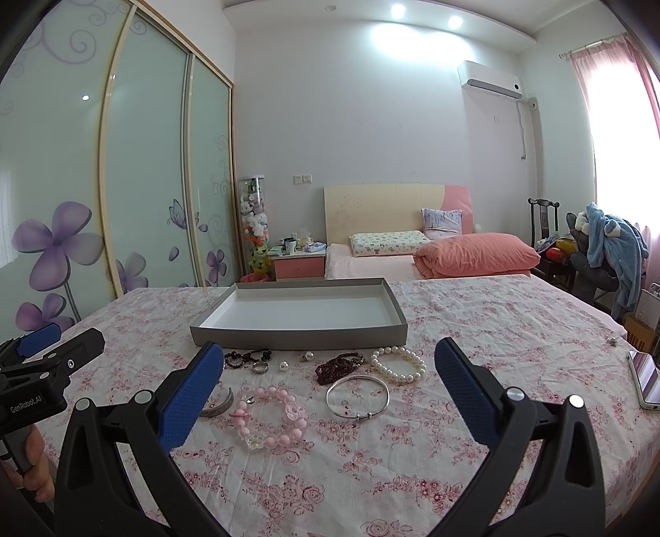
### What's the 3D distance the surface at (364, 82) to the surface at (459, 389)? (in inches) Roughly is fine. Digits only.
108

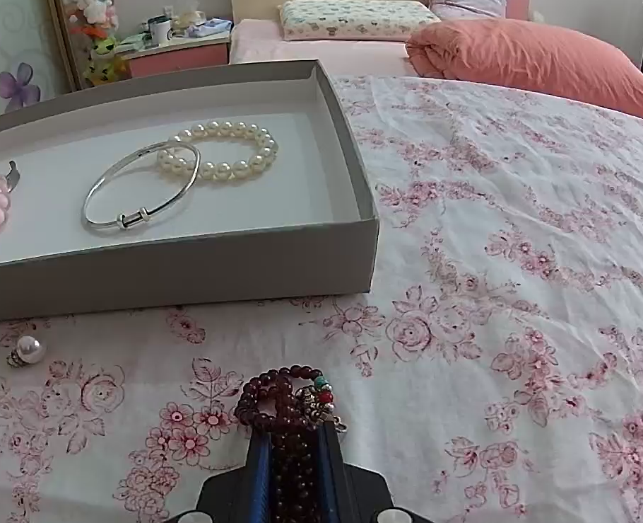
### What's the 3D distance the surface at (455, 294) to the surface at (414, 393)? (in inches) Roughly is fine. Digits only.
2

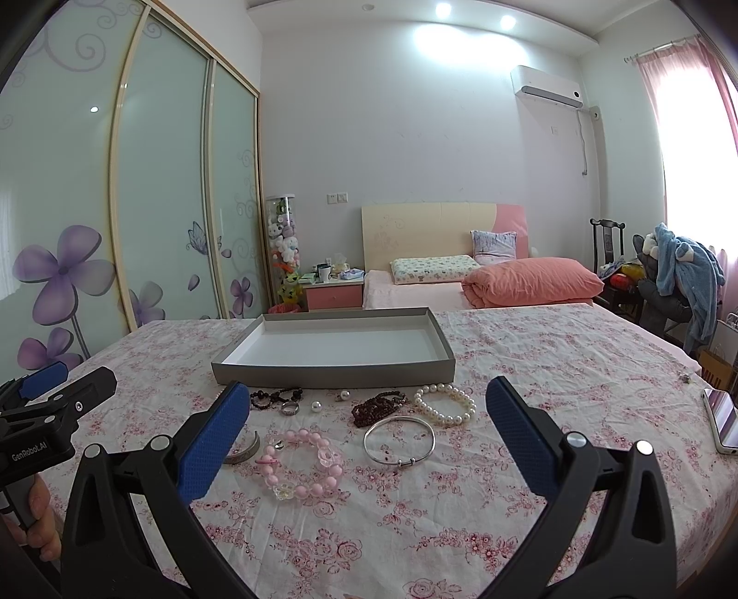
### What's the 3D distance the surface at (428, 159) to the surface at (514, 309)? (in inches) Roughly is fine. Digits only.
81

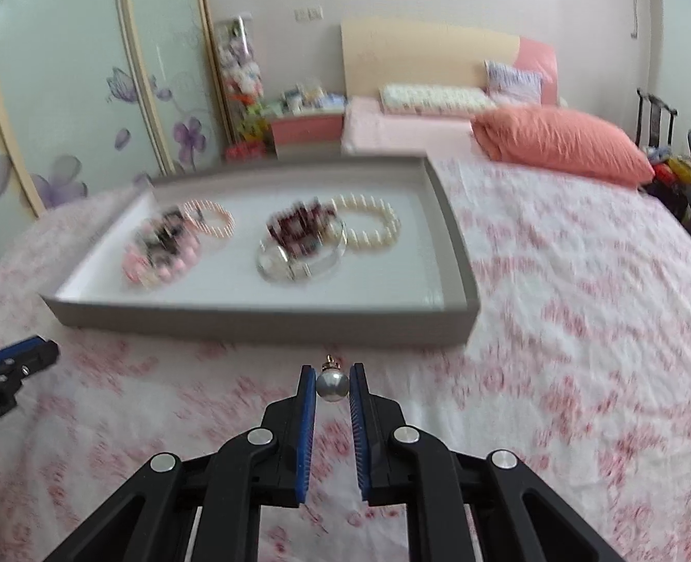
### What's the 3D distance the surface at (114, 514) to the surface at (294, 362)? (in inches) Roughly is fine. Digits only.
5

